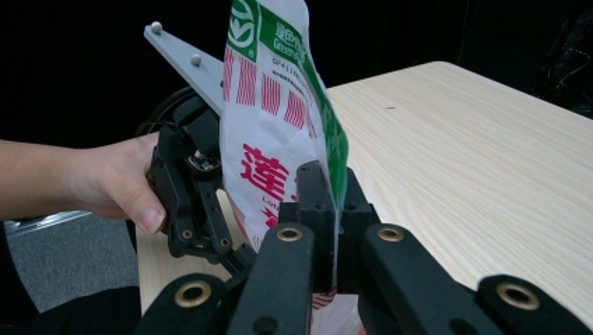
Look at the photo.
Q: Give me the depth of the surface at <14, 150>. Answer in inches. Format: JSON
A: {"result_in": 9.8}
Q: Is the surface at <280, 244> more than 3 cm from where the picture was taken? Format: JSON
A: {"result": true}
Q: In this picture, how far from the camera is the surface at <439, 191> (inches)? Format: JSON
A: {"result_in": 13.0}
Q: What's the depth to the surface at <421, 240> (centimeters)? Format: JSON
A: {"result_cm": 28.3}
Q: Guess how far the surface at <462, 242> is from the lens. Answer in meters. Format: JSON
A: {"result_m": 0.279}
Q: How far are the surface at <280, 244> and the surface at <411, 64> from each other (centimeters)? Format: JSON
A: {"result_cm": 160.4}
